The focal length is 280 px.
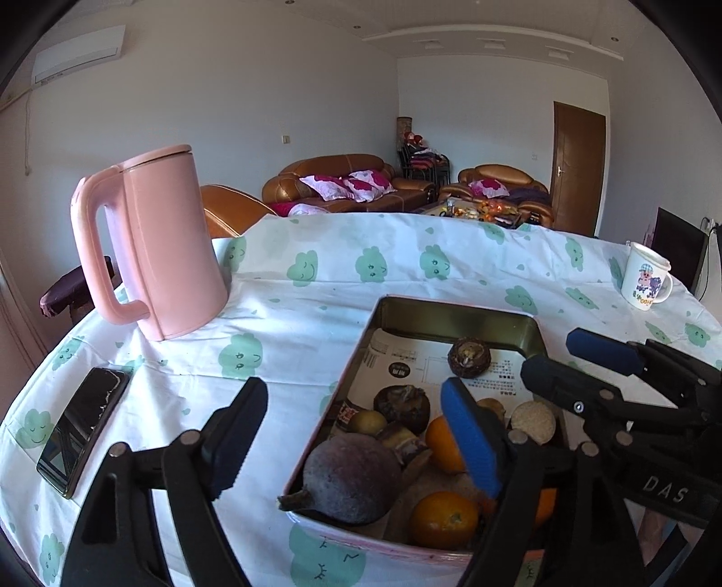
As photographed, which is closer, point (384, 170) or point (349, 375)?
point (349, 375)

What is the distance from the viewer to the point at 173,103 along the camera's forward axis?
140.7cm

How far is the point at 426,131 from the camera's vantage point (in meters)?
3.81

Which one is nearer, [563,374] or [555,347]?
[563,374]

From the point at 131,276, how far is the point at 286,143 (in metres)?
2.88

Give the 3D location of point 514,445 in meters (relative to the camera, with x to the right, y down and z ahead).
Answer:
(0.048, 0.041, 0.065)

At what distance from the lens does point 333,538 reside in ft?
0.32

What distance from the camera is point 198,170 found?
187.6 centimetres

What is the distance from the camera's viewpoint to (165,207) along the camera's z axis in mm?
231

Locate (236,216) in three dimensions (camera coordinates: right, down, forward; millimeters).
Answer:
(-514, -410, 1092)

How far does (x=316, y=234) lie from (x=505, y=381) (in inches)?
12.67

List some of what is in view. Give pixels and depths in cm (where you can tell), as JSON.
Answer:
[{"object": "pink kettle", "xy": [154, 244], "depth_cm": 23.5}, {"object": "cloud-print tablecloth", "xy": [361, 262], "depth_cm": 39.1}, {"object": "pink-rimmed metal tin", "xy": [456, 312], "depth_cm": 24.0}, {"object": "black phone", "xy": [84, 427]}, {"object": "dark purple fruit", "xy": [350, 479], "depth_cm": 9.8}, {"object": "white printed mug", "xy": [645, 282]}]

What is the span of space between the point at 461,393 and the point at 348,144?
12.539ft

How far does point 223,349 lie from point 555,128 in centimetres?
478.3

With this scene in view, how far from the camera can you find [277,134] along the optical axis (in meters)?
2.37

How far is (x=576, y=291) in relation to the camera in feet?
1.09

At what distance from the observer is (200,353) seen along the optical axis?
249 millimetres

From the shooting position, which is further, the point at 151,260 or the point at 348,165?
the point at 348,165
